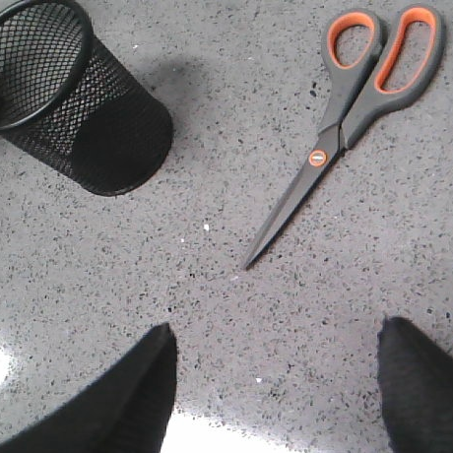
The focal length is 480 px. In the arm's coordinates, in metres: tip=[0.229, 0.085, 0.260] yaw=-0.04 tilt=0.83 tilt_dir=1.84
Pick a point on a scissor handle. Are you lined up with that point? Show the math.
Scissor handle: pixel (375, 100)
Going straight down, the gripper lands at: (376, 398)
Error right in the image ≈ 0.019 m
Error up in the image ≈ 0.166 m
Image right, in the arm's axes = (cos(yaw), sin(yaw)) = (cos(-0.04), sin(-0.04)) = (0.999, -0.040)
Image up, in the arm's axes = (-sin(yaw), cos(yaw)) = (0.040, 0.999)
Move = error right × image right + error up × image up = 0.019 × (0.999, -0.040) + 0.166 × (0.040, 0.999) = (0.026, 0.165) m
New position = tip + move = (0.229, 0.085) + (0.026, 0.165) = (0.255, 0.250) m
Distance to move = √(0.026² + 0.165²) = 0.167 m
Lined up (within 0.02 m)? 0.167 ≥ 0.02, so no
